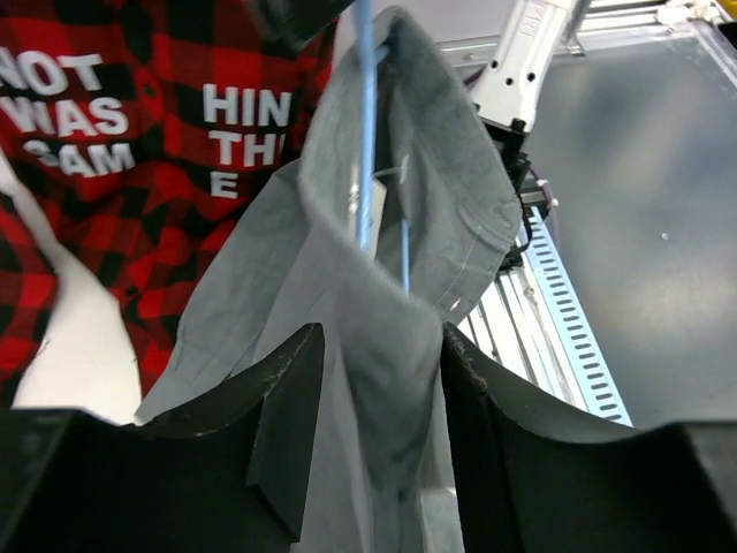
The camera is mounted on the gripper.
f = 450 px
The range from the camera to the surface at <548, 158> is 0.614 m.
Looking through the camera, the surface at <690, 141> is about 0.633 m away.
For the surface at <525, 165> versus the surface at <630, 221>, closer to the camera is the surface at <525, 165>.
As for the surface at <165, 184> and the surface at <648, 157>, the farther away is the surface at <648, 157>.
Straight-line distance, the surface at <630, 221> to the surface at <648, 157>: 0.121 m.
